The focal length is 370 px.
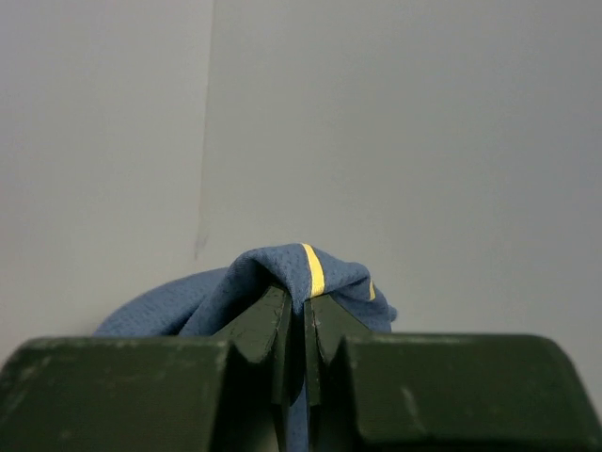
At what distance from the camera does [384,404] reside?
3.5 cm

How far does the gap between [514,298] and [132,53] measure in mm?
612

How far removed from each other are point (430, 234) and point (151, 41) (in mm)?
491

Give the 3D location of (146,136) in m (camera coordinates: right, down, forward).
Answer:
(-0.254, -0.148, 0.618)

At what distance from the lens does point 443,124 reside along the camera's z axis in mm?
437

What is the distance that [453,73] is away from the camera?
1.377ft

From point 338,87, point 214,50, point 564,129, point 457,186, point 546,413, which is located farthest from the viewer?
point 214,50

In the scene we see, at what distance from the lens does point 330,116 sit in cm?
53.5

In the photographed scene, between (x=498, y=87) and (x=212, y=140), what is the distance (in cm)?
48.9

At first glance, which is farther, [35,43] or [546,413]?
[35,43]

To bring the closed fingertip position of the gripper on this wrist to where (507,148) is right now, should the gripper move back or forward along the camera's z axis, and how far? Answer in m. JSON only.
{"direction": "forward", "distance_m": 0.251}

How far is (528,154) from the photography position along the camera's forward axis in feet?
1.277

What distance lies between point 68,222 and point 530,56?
2.155 ft

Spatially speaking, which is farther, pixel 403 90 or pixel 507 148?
pixel 403 90

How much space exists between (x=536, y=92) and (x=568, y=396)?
0.434 metres

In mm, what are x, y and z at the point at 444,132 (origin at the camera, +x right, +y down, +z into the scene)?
(174, -110, 439)

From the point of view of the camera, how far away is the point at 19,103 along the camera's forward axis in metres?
0.462

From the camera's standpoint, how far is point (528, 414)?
0.096ft

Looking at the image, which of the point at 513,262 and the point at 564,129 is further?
the point at 513,262

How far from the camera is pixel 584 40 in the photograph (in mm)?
342

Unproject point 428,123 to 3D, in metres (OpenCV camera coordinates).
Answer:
(0.159, -0.122, 0.449)

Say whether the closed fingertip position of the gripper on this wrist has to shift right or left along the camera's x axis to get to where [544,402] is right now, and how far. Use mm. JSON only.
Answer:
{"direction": "right", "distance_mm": 20}

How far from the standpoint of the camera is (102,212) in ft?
2.025

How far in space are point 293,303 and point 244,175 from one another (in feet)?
1.910

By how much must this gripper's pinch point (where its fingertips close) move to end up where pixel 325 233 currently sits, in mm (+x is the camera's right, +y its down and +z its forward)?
(44, -7, 435)

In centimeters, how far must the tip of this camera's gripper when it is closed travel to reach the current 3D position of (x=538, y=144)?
35.7

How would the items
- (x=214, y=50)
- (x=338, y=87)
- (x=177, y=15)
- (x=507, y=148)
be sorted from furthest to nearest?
(x=214, y=50) → (x=177, y=15) → (x=338, y=87) → (x=507, y=148)
